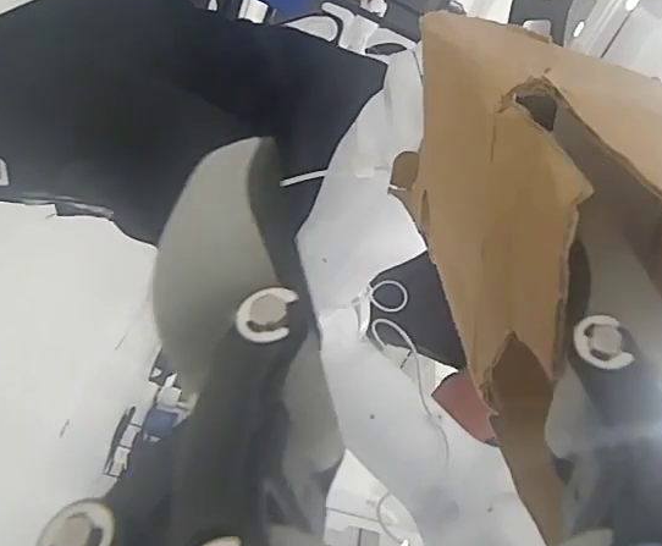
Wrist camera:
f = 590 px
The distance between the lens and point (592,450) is 78 mm.
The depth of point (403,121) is 384 mm.
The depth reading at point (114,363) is 5213 mm.
